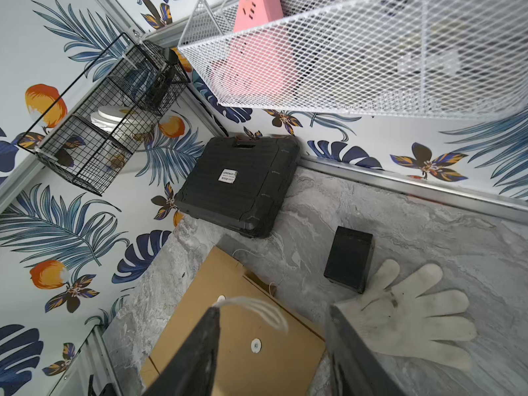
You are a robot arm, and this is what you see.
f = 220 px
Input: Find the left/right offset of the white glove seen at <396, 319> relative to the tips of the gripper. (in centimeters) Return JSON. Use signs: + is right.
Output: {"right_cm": 21.0}
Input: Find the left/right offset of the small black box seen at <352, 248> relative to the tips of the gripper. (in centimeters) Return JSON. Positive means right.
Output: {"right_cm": 15.1}
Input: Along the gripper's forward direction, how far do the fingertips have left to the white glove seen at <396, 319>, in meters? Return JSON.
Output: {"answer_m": 0.190}
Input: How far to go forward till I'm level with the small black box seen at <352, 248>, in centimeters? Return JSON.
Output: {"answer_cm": 28.1}
